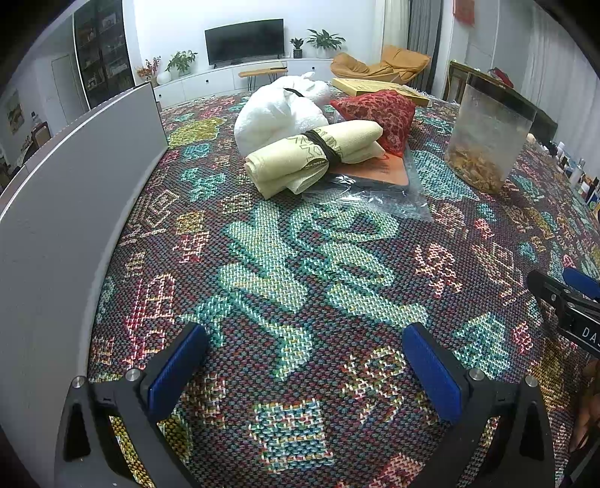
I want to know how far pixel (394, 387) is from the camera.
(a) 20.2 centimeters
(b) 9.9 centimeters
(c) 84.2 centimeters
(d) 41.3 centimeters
(b) 9.9 centimeters
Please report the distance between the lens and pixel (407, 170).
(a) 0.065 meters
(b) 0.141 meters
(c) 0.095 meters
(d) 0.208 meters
(d) 0.208 meters
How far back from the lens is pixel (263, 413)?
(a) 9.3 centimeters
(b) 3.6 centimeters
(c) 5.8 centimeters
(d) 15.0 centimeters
(a) 9.3 centimeters
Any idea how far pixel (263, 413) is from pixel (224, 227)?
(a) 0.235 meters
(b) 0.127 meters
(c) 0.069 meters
(b) 0.127 meters
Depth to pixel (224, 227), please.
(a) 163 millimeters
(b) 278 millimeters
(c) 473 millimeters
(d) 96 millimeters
(a) 163 millimeters
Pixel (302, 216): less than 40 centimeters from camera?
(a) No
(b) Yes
(b) Yes
